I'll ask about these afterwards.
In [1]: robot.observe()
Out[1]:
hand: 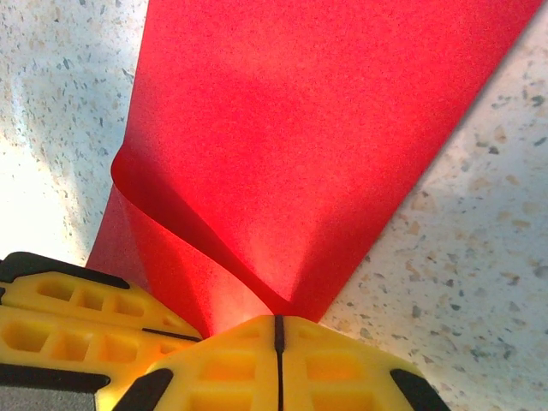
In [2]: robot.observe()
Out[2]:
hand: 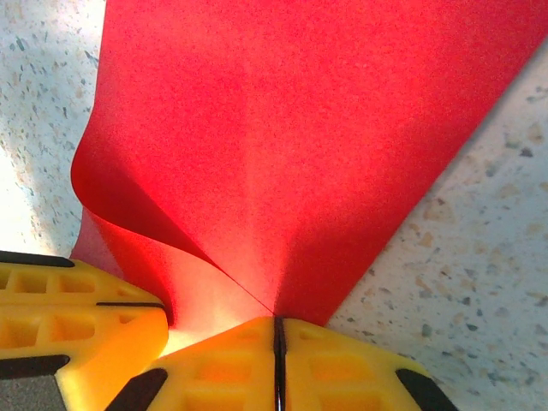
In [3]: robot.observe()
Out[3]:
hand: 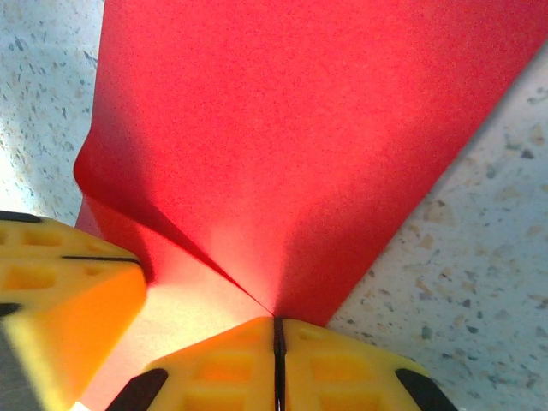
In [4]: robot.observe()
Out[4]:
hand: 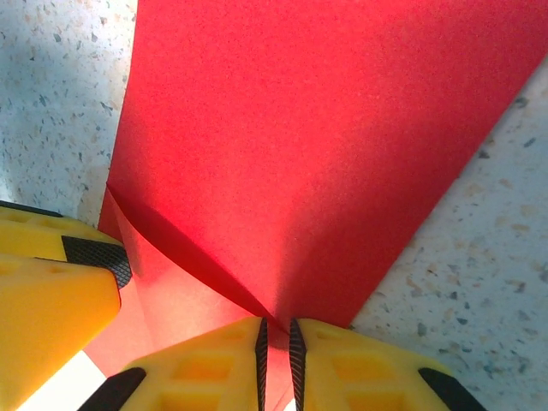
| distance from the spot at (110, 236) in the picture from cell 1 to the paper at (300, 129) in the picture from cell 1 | 10.4 centimetres. |
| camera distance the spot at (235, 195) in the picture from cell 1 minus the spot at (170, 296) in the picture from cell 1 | -2.3 centimetres. |
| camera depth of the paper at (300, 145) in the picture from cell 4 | 8.1 centimetres. |
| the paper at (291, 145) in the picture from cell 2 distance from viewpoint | 7.4 centimetres. |
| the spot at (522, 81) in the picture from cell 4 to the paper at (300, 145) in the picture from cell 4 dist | 4.4 centimetres. |
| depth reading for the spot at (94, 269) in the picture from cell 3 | 9.3 centimetres. |
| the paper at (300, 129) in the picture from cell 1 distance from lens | 8.5 centimetres. |
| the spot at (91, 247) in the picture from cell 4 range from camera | 11.9 centimetres. |
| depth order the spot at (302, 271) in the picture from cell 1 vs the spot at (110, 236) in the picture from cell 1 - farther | The spot at (110, 236) in the picture from cell 1. |
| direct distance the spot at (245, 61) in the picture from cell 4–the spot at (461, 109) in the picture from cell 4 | 5.1 centimetres. |
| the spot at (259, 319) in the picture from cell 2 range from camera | 8.6 centimetres. |
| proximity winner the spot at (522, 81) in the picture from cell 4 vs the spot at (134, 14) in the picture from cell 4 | The spot at (522, 81) in the picture from cell 4. |
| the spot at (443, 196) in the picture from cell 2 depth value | 6.2 centimetres. |
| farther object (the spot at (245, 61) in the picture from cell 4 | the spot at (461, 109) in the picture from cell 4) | The spot at (245, 61) in the picture from cell 4. |
